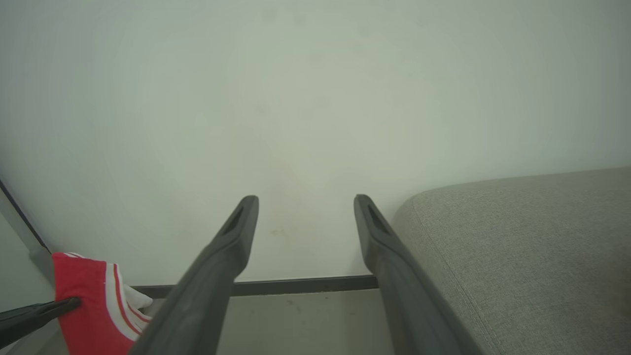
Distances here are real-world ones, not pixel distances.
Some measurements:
The spot at <269, 17> and the spot at <287, 43> sit about 4.6 centimeters from each other.
Relative to the camera, the spot at <309, 327> sits at a depth of 60.1 centimeters.
The spot at <90, 175> sits 53.8 centimeters from the camera.
Looking through the camera, the spot at <269, 17> is about 38.5 centimeters away.
The distance from the camera to the spot at <287, 43> is 40.2 centimeters.
The z-distance from the camera to the spot at <549, 112> is 41.8 centimeters.
In the real scene, the spot at <501, 133> and the spot at <96, 148> are separated by 81.8 centimeters, point to point.
The depth at the spot at <96, 148> is 50.6 centimeters.
